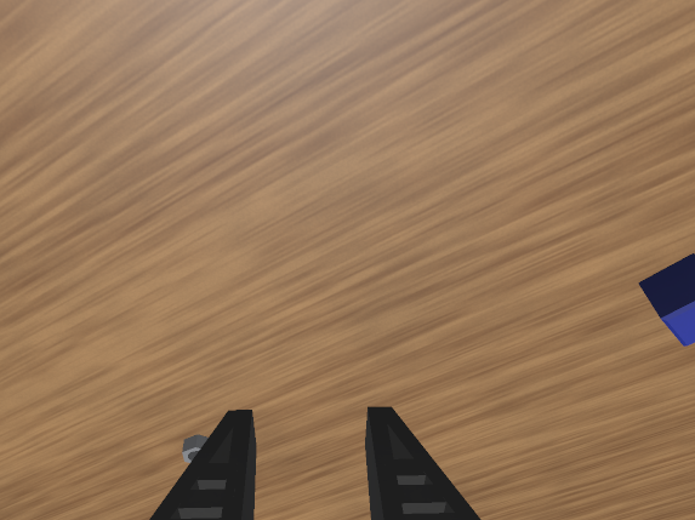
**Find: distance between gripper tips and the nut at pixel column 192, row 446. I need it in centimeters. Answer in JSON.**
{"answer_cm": 17.7}

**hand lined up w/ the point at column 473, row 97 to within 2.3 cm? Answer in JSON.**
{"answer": false}

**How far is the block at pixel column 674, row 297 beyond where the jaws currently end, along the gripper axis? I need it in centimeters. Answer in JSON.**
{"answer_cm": 8.4}

